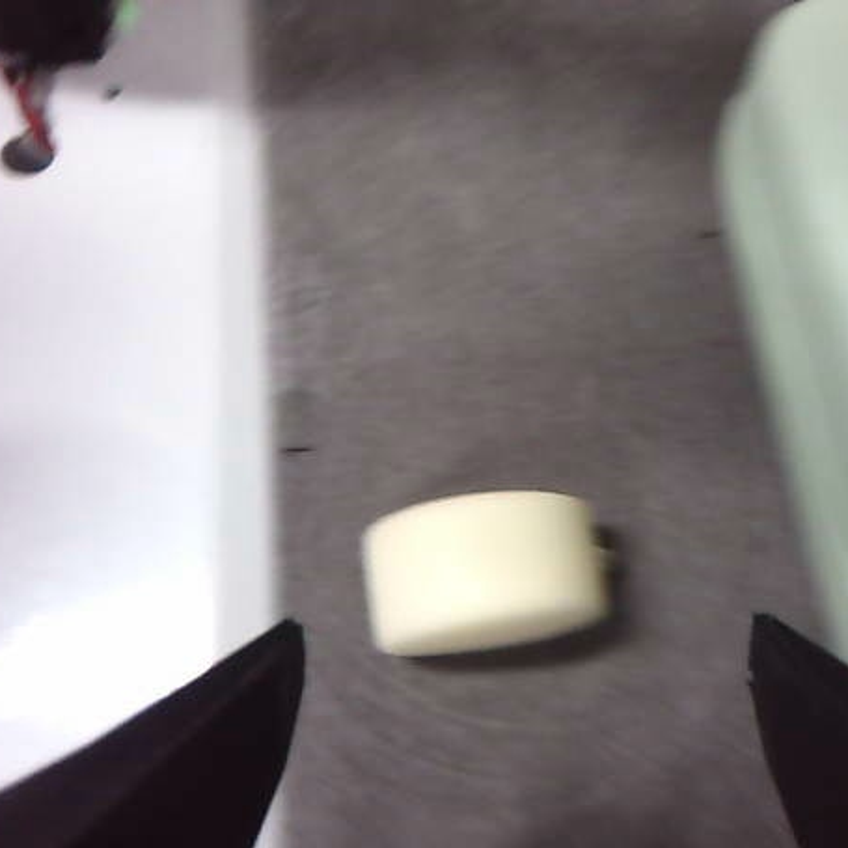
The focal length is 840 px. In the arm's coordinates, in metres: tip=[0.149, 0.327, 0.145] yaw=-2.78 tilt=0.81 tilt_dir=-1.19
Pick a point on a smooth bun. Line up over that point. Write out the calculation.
Smooth bun: at (479, 573)
Spot straight below the gripper: (534, 735)
Gap right in the image ≈ -0.014 m
Gap up in the image ≈ 0.034 m
Image right, in the arm's axes = (cos(yaw), sin(yaw)) = (cos(-2.78), sin(-2.78)) = (-0.935, -0.354)
Image up, in the arm's axes = (-sin(yaw), cos(yaw)) = (0.354, -0.935)
Move = gap right × image right + gap up × image up = -0.014 × (-0.935, -0.354) + 0.034 × (0.354, -0.935) = (0.025, -0.027) m
Goal = tip + move = (0.149, 0.327) + (0.025, -0.027) = (0.174, 0.300) m
Length of the move = √(0.025² + (-0.027)²) = 0.037 m
Lined up before moving (within 0.02 m)? 0.037 ≥ 0.02, so no
